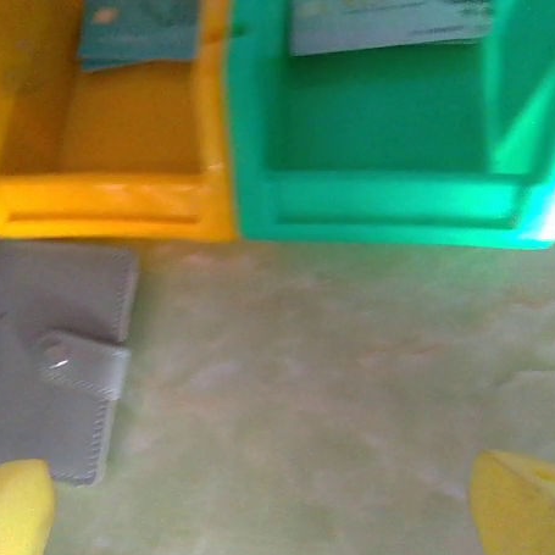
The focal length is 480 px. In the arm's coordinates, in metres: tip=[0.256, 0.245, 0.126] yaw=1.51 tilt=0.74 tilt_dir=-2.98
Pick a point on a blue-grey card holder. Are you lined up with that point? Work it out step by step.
Blue-grey card holder: pixel (45, 361)
Where the gripper would land if lowered vertically: (314, 453)
Gap right in the image ≈ -0.115 m
Gap up in the image ≈ 0.041 m
Image right, in the arm's axes = (cos(yaw), sin(yaw)) = (cos(1.51), sin(1.51)) = (0.061, 0.998)
Image up, in the arm's axes = (-sin(yaw), cos(yaw)) = (-0.998, 0.061)
Move = gap right * image right + gap up * image up = -0.115 * (0.061, 0.998) + 0.041 * (-0.998, 0.061) = (-0.048, -0.112) m
Target = tip + move = (0.256, 0.245) + (-0.048, -0.112) = (0.208, 0.133) m
Distance to move = sqrt((-0.048)^2 + (-0.112)^2) = 0.122 m
Lined up (within 0.02 m)? 0.122 >= 0.02, so no
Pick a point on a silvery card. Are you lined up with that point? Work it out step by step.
Silvery card: pixel (392, 22)
Where the gripper would land if lowered vertically: (314, 453)
Gap right in the image ≈ 0.050 m
Gap up in the image ≈ 0.196 m
Image right, in the arm's axes = (cos(yaw), sin(yaw)) = (cos(1.51), sin(1.51)) = (0.061, 0.998)
Image up, in the arm's axes = (-sin(yaw), cos(yaw)) = (-0.998, 0.061)
Move = gap right * image right + gap up * image up = 0.050 * (0.061, 0.998) + 0.196 * (-0.998, 0.061) = (-0.193, 0.062) m
Target = tip + move = (0.256, 0.245) + (-0.193, 0.062) = (0.063, 0.307) m
Distance to move = sqrt((-0.193)^2 + 0.062^2) = 0.203 m
Lined up (within 0.02 m)? 0.203 >= 0.02, so no
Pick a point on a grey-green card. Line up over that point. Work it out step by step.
Grey-green card: pixel (140, 29)
Where the gripper would land if lowered vertically: (314, 453)
Gap right in the image ≈ -0.079 m
Gap up in the image ≈ 0.219 m
Image right, in the arm's axes = (cos(yaw), sin(yaw)) = (cos(1.51), sin(1.51)) = (0.061, 0.998)
Image up, in the arm's axes = (-sin(yaw), cos(yaw)) = (-0.998, 0.061)
Move = gap right * image right + gap up * image up = -0.079 * (0.061, 0.998) + 0.219 * (-0.998, 0.061) = (-0.223, -0.065) m
Target = tip + move = (0.256, 0.245) + (-0.223, -0.065) = (0.033, 0.180) m
Distance to move = sqrt((-0.223)^2 + (-0.065)^2) = 0.232 m
Lined up before moving (within 0.02 m)? 0.232 >= 0.02, so no
